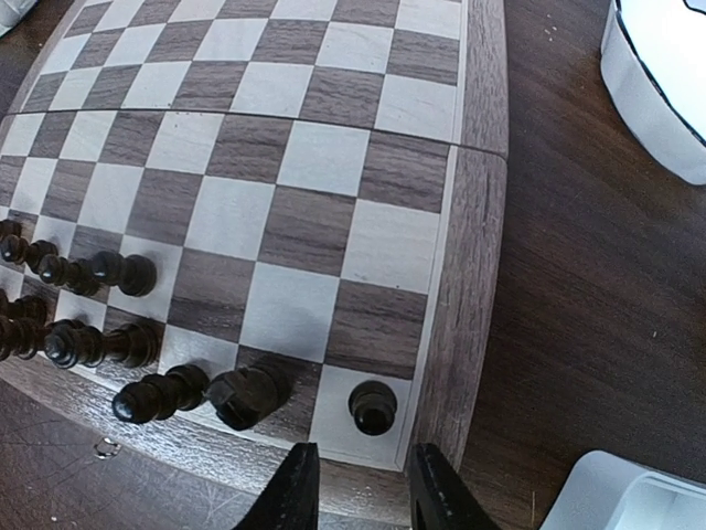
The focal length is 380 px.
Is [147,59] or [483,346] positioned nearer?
[483,346]

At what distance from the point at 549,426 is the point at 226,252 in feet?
0.500

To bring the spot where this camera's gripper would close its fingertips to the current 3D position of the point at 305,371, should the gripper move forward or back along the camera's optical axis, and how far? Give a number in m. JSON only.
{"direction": "forward", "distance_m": 0.030}

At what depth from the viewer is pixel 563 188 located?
0.525ft

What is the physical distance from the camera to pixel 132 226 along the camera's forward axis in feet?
0.437

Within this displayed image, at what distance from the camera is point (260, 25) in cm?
15.2

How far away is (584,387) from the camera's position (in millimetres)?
142

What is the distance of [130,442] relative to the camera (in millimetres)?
118

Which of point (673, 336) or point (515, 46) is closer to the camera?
point (673, 336)

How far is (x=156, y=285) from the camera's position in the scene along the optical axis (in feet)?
0.422

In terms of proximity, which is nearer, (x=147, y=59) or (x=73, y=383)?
(x=73, y=383)

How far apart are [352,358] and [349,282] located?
2.6cm

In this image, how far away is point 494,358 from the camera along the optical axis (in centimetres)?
14.6

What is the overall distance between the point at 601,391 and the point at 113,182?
0.786ft

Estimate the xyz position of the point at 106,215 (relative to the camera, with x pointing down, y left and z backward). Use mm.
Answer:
(-20, 108, -135)

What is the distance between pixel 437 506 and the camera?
0.064 meters

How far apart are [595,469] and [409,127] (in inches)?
6.39

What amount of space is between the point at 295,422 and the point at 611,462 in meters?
0.131

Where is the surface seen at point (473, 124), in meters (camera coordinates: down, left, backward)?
(-0.055, -0.046, -0.138)

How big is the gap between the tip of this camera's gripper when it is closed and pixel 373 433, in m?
0.009

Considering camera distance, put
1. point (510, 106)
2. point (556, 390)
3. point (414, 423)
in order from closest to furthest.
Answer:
1. point (414, 423)
2. point (556, 390)
3. point (510, 106)

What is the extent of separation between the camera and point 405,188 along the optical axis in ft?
0.438

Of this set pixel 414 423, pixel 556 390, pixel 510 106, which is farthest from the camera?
pixel 510 106

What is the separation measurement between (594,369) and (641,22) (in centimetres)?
19.2

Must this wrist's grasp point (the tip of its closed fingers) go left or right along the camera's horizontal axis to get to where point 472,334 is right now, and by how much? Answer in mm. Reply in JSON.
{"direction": "right", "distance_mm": 38}

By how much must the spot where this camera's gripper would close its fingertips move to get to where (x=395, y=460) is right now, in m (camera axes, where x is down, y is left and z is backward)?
(0.014, -0.011, -0.024)

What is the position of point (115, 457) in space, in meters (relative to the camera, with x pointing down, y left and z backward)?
(0.095, 0.119, -0.138)
